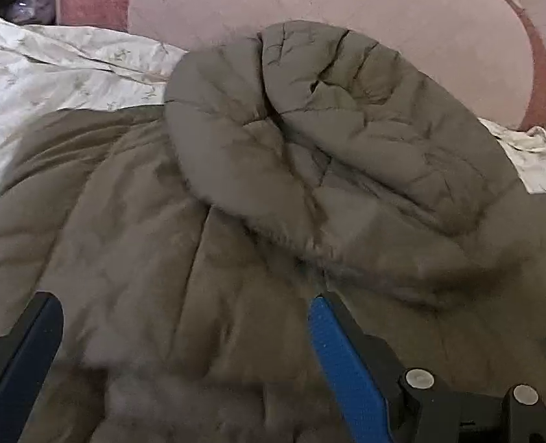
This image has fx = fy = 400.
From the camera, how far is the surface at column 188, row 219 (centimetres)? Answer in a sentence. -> In camera coordinates, the surface at column 188, row 219 has a depth of 20.1 centimetres.
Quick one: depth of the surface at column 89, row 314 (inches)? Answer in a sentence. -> The surface at column 89, row 314 lies at roughly 6.2 inches from the camera.
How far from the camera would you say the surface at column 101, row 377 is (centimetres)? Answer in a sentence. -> Relative to the camera, the surface at column 101, row 377 sits at a depth of 16.3 centimetres.
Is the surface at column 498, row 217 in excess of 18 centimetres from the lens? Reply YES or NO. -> YES.
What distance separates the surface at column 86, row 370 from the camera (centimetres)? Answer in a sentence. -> Measured from the camera, the surface at column 86, row 370 is 16.2 centimetres away.
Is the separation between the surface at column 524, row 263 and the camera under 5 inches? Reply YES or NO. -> NO.
